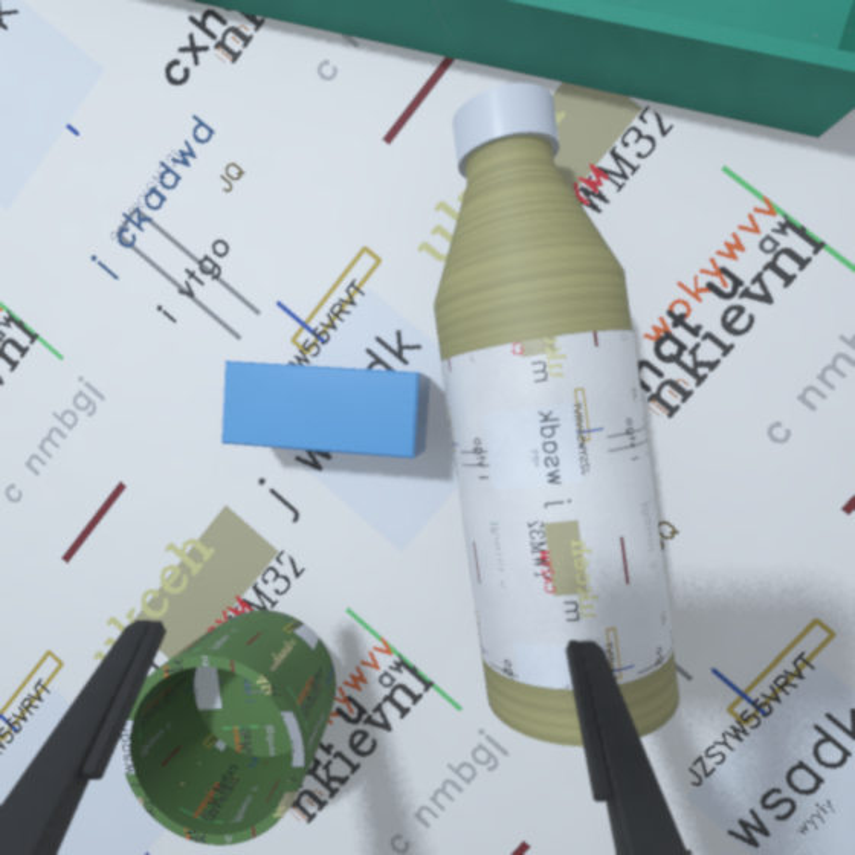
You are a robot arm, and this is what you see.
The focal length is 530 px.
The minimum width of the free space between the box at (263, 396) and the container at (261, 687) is 0.063m.
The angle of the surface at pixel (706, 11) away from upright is 90°.
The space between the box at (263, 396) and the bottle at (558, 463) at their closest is 0.006m.
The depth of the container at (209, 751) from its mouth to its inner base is 0.034m.
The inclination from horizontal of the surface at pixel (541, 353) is 3°.
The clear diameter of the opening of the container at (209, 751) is 0.052m.
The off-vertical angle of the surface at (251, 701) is 90°.
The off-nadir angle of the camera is 7°.
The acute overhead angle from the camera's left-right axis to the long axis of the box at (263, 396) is 4°.
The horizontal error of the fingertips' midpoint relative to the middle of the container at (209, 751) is 0.078m.
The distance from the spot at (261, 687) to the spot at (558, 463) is 0.110m.
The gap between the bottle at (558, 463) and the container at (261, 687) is 0.055m.
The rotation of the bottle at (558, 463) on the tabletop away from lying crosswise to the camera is 82°.
